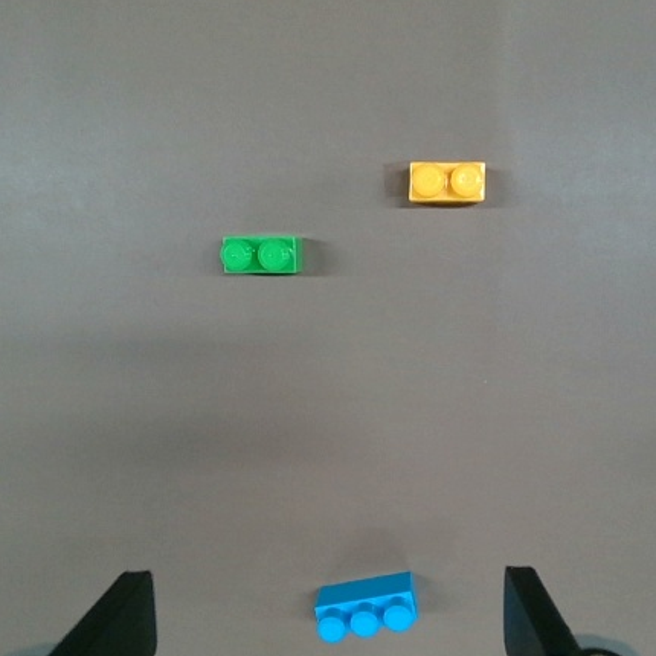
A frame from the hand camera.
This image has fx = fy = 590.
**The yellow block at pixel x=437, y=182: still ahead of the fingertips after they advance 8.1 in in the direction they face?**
yes

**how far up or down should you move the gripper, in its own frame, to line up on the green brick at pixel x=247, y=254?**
up: 12 cm

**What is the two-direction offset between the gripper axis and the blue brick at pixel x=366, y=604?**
right: 1 cm and down: 20 cm

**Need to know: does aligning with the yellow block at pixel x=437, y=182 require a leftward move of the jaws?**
no

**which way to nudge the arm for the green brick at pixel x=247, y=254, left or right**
left

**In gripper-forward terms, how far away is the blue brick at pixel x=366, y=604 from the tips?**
37 cm

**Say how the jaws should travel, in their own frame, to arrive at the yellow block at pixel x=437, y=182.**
right: 7 cm, up: 18 cm and forward: 34 cm

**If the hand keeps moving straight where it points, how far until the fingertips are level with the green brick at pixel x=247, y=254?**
34 cm

